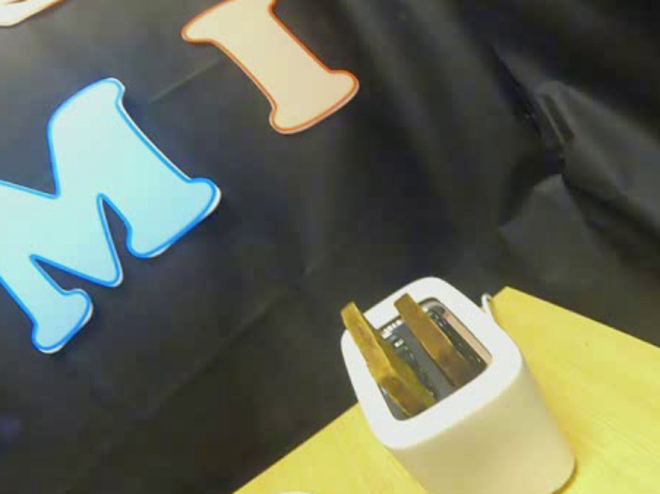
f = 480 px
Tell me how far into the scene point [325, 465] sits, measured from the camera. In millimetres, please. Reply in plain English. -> Point [325, 465] has a depth from the camera of 512mm.
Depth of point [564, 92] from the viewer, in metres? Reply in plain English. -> Relative to the camera, point [564, 92] sits at a depth of 0.678m.
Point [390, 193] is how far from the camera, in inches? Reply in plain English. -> The range from the camera to point [390, 193] is 29.5in.
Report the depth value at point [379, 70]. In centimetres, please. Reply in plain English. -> The range from the camera to point [379, 70] is 75.2cm.
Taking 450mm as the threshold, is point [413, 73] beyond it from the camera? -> yes
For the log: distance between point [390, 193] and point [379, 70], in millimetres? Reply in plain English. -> The distance separating point [390, 193] and point [379, 70] is roughly 252mm.
